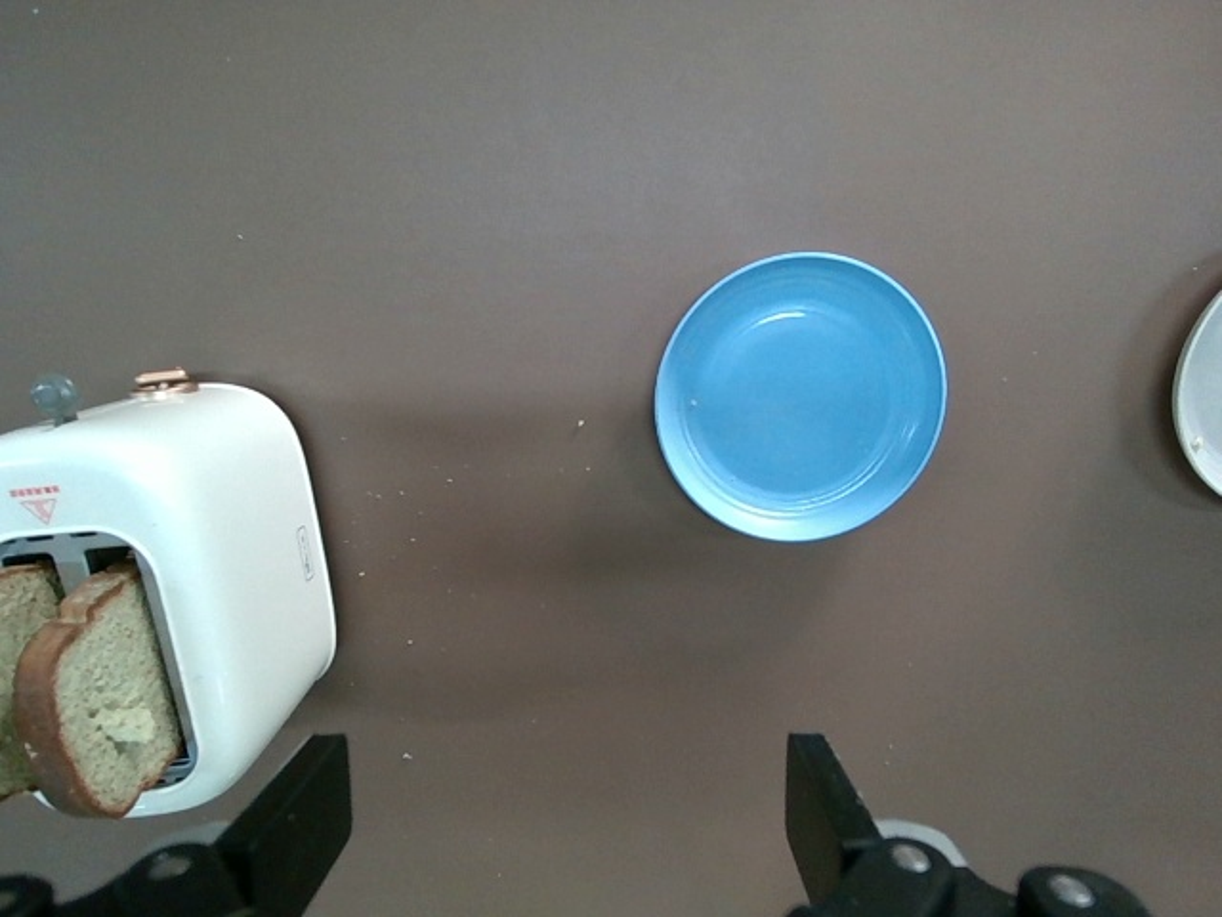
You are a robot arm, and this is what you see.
Width of the blue plate please.
a) 12.8 in
b) 7.8 in
Answer: b)
distance from camera to the blue plate?
a) 20.3 in
b) 11.3 in
Answer: a)
Work out how far the toaster is from the camera's viewpoint.
a) 15.6 in
b) 31.0 in
Answer: a)
